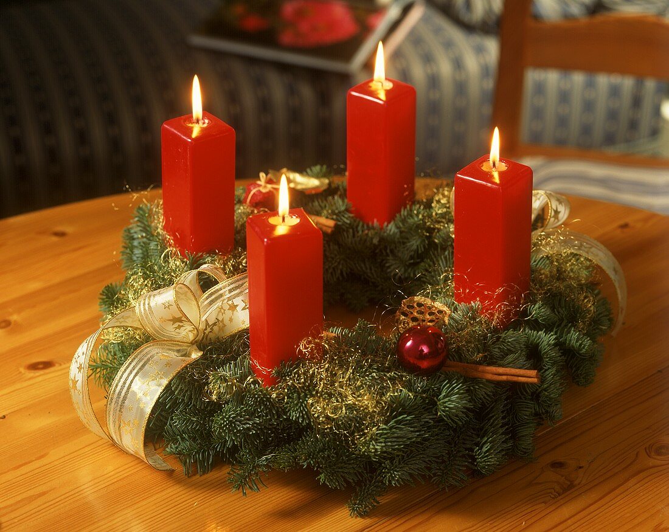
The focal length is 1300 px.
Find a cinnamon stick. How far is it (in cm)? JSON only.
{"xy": [493, 373], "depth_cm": 94.9}
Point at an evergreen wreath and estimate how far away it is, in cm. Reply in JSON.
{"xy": [360, 363], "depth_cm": 95.1}
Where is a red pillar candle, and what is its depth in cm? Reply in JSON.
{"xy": [282, 284], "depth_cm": 91.9}
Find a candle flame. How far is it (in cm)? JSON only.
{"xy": [196, 101], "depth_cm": 109.5}
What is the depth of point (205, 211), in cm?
109.5
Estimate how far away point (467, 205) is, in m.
0.983
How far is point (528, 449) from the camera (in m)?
0.963
